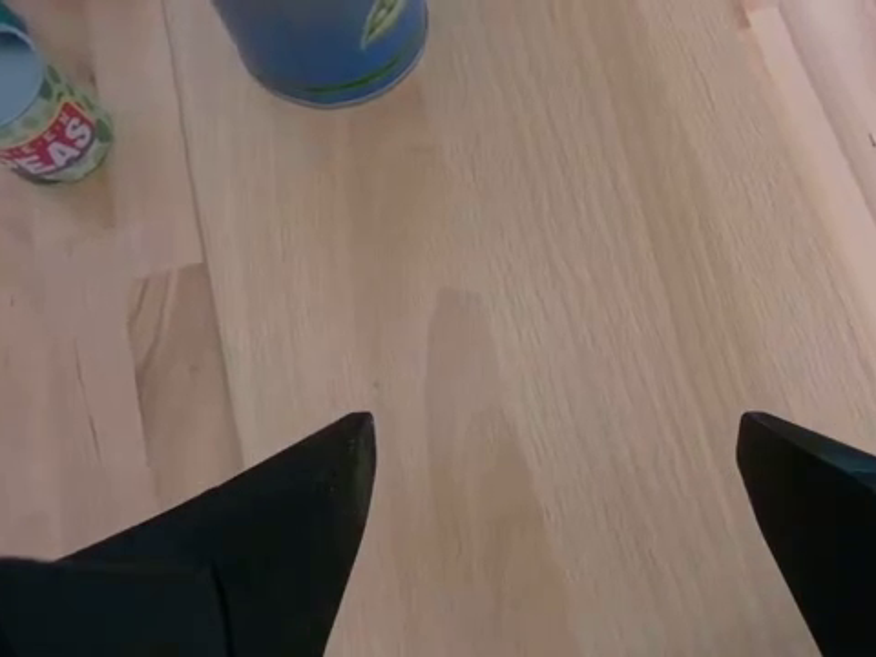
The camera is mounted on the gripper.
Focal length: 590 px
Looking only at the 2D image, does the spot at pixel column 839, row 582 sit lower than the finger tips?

yes

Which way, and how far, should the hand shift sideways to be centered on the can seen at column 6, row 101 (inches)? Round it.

left: 11

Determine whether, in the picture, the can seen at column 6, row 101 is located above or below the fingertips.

above

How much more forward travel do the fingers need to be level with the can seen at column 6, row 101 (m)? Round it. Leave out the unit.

0.23

